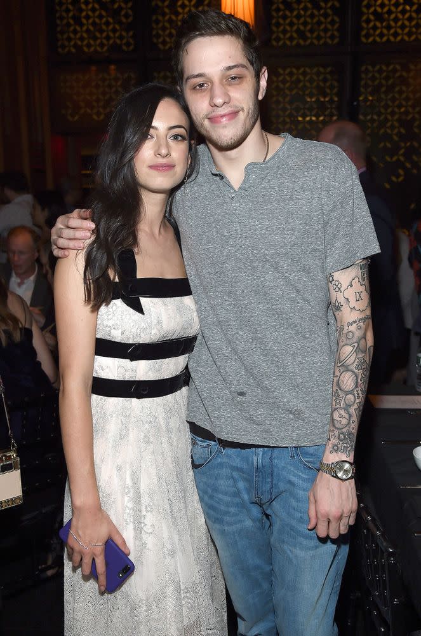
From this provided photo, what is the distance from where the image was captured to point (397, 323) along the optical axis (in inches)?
155

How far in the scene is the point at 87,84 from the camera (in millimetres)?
6543

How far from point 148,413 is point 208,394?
0.55 ft

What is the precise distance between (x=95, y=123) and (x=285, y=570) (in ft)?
19.0

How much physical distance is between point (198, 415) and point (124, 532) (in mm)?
359

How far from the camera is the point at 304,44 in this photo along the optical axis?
623cm

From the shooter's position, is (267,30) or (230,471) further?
(267,30)

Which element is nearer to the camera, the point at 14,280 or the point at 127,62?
the point at 14,280

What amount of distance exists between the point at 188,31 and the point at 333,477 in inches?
47.2

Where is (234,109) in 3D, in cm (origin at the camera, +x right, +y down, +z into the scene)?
(6, -53, 164)

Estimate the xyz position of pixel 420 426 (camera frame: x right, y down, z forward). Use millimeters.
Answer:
(759, 392, 2336)

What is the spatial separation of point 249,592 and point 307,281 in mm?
884

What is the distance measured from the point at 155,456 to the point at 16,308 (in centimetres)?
136

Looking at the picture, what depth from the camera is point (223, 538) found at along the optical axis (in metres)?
1.77

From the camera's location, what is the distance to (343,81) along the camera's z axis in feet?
20.8

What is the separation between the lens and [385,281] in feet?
12.9

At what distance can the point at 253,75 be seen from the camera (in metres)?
1.70

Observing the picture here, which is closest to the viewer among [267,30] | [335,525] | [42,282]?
[335,525]

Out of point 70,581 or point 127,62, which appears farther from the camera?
point 127,62

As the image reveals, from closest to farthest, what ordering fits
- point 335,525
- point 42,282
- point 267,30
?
1. point 335,525
2. point 42,282
3. point 267,30

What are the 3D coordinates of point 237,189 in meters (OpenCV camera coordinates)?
(0.07, -0.34, 1.70)

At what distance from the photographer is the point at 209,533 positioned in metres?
1.87

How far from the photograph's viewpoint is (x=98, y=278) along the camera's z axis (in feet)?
5.24
